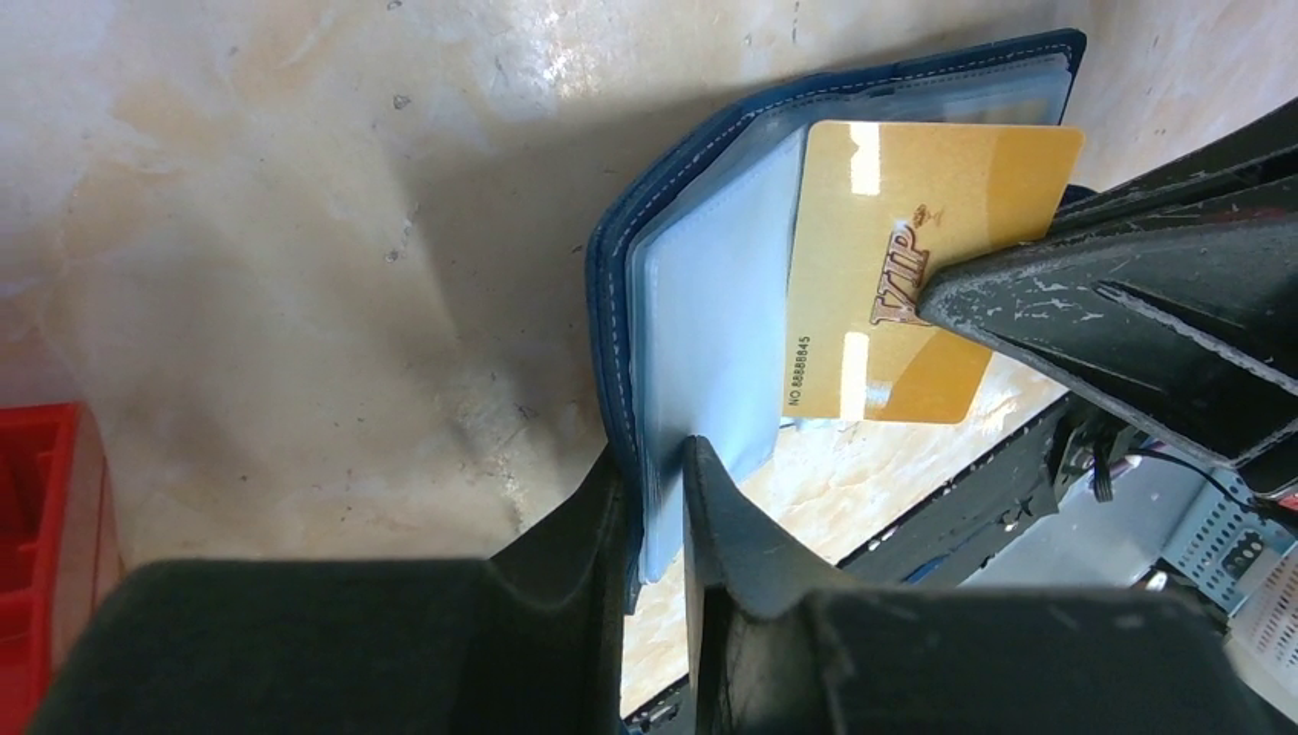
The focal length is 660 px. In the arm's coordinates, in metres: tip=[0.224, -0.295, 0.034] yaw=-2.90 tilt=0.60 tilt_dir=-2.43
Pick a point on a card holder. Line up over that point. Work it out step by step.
Card holder: at (691, 241)
Where the gripper would land: (614, 403)
Offset right in the image ≈ 0.004 m
Offset up in the image ≈ 0.053 m
Image right, in the arm's axes = (cos(yaw), sin(yaw)) = (cos(-2.90), sin(-2.90)) = (-0.971, -0.239)
Image up, in the arm's axes = (-sin(yaw), cos(yaw)) = (0.239, -0.971)
Move = offset right × image right + offset up × image up = 0.004 × (-0.971, -0.239) + 0.053 × (0.239, -0.971) = (0.009, -0.052) m
New position = tip + move = (0.224, -0.295) + (0.009, -0.052) = (0.233, -0.347) m
Distance to move = √(0.009² + (-0.052)²) = 0.053 m
Lined up before moving (within 0.02 m)? 0.053 ≥ 0.02, so no
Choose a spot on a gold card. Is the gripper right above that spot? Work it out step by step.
Gold card: at (926, 192)
Where the gripper would land: (614, 403)
Offset right in the image ≈ 0.063 m
Offset up in the image ≈ 0.051 m
Image right, in the arm's axes = (cos(yaw), sin(yaw)) = (cos(-2.90), sin(-2.90)) = (-0.971, -0.239)
Image up, in the arm's axes = (-sin(yaw), cos(yaw)) = (0.239, -0.971)
Move = offset right × image right + offset up × image up = 0.063 × (-0.971, -0.239) + 0.051 × (0.239, -0.971) = (-0.049, -0.065) m
New position = tip + move = (0.224, -0.295) + (-0.049, -0.065) = (0.175, -0.360) m
Distance to move = √((-0.049)² + (-0.065)²) = 0.081 m
Lined up (within 0.02 m)? 0.081 ≥ 0.02, so no
